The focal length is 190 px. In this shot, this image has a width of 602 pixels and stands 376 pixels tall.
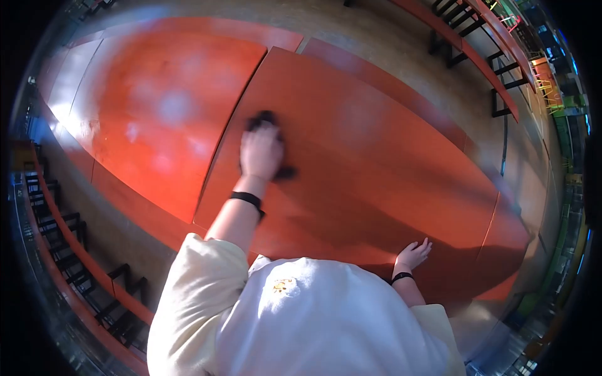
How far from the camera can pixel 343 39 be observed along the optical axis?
124.6cm

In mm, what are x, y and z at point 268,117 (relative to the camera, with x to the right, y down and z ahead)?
(-94, -175, 495)

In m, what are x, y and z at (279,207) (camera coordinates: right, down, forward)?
(-0.069, 0.073, 0.544)

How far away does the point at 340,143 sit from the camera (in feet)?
1.73

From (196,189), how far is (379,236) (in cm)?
61.0

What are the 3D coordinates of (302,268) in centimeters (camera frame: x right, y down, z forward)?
(-0.2, 12.7, 26.3)

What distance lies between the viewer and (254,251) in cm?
56.4

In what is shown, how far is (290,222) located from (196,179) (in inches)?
14.94

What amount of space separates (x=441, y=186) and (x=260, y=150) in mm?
581

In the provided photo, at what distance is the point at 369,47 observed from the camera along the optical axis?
1.27m

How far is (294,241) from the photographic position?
55.1cm

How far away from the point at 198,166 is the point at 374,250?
2.283 feet

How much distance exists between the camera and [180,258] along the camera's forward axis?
0.763 ft

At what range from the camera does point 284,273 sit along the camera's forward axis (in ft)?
0.84

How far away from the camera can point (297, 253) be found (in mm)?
554

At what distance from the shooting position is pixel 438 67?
1238 mm
